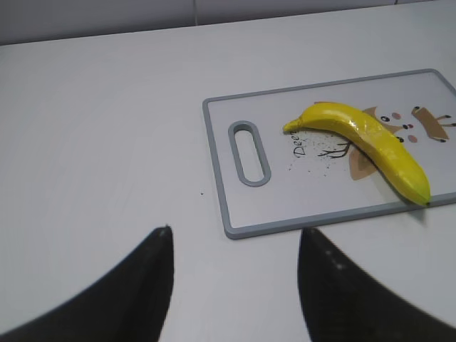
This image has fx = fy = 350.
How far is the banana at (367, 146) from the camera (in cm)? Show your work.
Real size ≈ 16.2 cm
Endpoints: (304, 111), (426, 178)
Size in pixels = √((426 − 304)² + (178 − 111)²) = 139 px
Depth = focal length × real size ÷ size in pixels = 350 × 16.2 ÷ 139 = 40.8 cm
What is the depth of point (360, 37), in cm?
61.1
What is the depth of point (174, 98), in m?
0.53
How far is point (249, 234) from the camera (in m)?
0.38
